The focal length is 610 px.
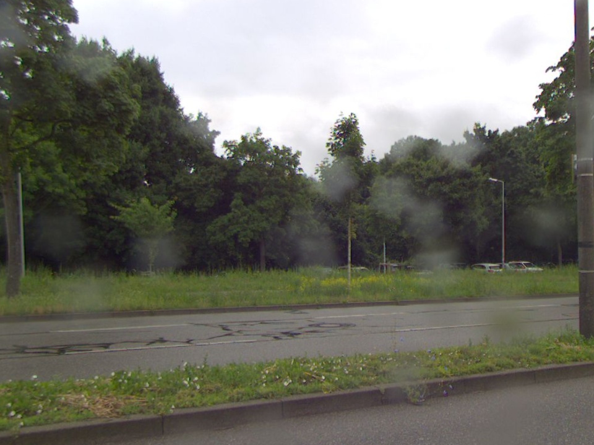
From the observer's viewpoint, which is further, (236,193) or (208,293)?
(236,193)

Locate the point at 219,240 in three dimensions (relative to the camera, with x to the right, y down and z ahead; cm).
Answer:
(-510, 119, 4127)

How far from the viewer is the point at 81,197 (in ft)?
119

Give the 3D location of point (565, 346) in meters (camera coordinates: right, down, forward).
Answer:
(3.29, 1.46, 7.19)

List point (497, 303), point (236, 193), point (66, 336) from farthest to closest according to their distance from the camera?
point (236, 193), point (497, 303), point (66, 336)

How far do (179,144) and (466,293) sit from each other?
25.7m

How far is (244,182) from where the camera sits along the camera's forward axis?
4210 centimetres

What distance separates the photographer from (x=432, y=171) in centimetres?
4456

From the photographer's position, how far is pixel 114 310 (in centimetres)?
1633

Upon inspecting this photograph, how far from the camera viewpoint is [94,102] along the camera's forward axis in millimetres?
16433

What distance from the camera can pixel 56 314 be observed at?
15648 mm

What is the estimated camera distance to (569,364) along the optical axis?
6.71m

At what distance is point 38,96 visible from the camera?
15.6 meters

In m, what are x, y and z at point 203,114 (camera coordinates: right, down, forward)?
(-6.68, -7.51, 45.35)

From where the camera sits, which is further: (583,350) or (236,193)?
(236,193)

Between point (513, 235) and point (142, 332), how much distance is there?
4978cm

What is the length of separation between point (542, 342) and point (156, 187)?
34.7m

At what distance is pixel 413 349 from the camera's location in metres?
6.82

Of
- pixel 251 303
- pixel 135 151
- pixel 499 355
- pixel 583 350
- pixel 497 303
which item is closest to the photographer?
pixel 499 355

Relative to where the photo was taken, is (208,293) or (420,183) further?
(420,183)

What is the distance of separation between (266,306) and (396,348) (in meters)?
11.6

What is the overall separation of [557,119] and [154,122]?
24.9 meters

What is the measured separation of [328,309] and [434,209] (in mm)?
29445
